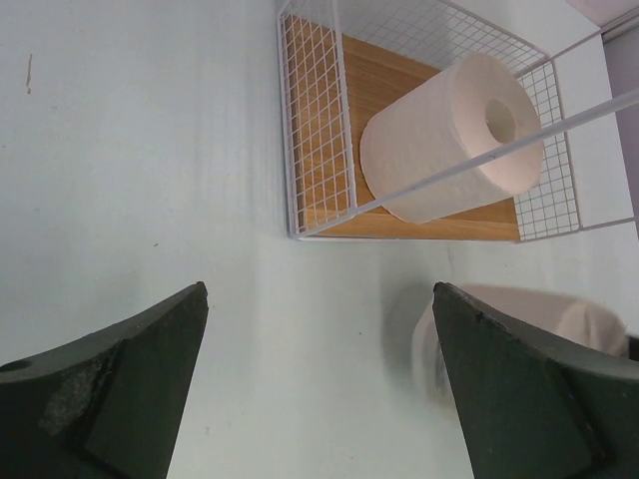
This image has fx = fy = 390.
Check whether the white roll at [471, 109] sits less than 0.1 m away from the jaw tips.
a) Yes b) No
b
